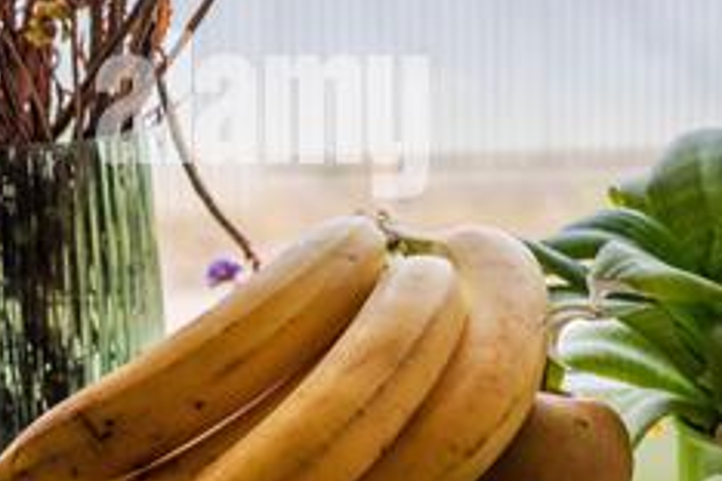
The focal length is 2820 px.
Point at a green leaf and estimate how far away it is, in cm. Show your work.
Location: (624, 359)
Opposite edges: (563, 334), (705, 399)
Apparent span = √((705 - 563)² + (399 - 334)²) = 156 px
Physical span ≈ 6.5 cm
Distance = focal length · physical span / apparent span = 2820 · 6.5 / 156 = 117.5 cm
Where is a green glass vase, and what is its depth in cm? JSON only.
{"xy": [16, 316], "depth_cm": 121.0}
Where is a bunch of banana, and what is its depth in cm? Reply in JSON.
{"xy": [310, 451], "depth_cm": 104.2}
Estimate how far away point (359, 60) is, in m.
1.412
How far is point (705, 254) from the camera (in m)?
1.198
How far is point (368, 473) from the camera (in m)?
1.064
